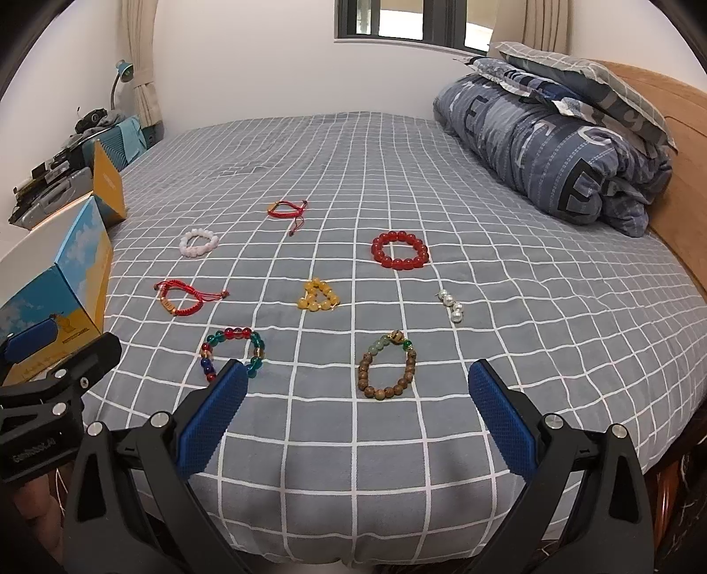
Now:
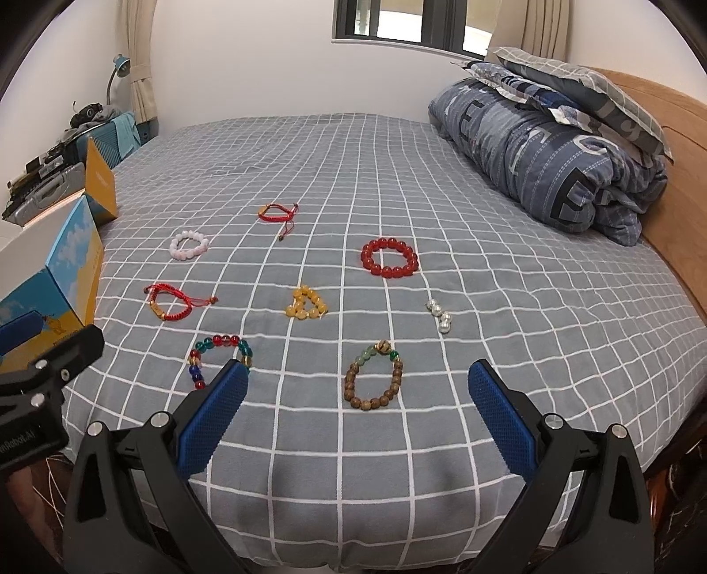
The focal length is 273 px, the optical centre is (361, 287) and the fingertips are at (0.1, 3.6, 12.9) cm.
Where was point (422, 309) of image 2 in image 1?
[434, 299]
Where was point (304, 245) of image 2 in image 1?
[314, 240]
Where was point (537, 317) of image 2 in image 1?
[548, 306]
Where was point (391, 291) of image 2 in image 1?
[403, 282]
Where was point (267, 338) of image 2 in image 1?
[280, 330]
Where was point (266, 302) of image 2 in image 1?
[278, 295]
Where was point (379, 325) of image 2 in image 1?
[391, 315]
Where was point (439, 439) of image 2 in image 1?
[453, 428]
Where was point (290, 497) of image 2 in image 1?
[304, 489]
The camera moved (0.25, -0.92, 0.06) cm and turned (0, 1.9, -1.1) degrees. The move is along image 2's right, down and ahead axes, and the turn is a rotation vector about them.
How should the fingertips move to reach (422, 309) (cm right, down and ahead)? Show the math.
Match in image 1: (434, 299)
Lens distortion: small
Without the rotation = (434, 299) rotated by (0, -1.9, 1.1) degrees = (424, 300)
Disparity in y = 300 - 309 = -9 px, too small to triangulate
Estimated depth ≈ 28.9 cm
Right of the camera ≈ 6.7 cm
Down from the camera ≈ 2.3 cm
Offset = (right, down, depth) - fingertips = (6.7, 2.3, 28.9) - (0.1, 3.6, 12.9) = (6.6, -1.3, 16.0) cm
Between the fingers? no
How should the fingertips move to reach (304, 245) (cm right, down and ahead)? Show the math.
Match in image 1: (314, 240)
Lens distortion: small
Without the rotation = (314, 240) rotated by (0, -1.9, 1.1) degrees = (306, 239)
Disparity in y = 239 - 245 = -6 px, too small to triangulate
Estimated depth ≈ 36.1 cm
Right of the camera ≈ -7.7 cm
Down from the camera ≈ -5.7 cm
Offset = (right, down, depth) - fingertips = (-7.7, -5.7, 36.1) - (0.1, 3.6, 12.9) = (-7.8, -9.3, 23.2) cm
Between the fingers? no
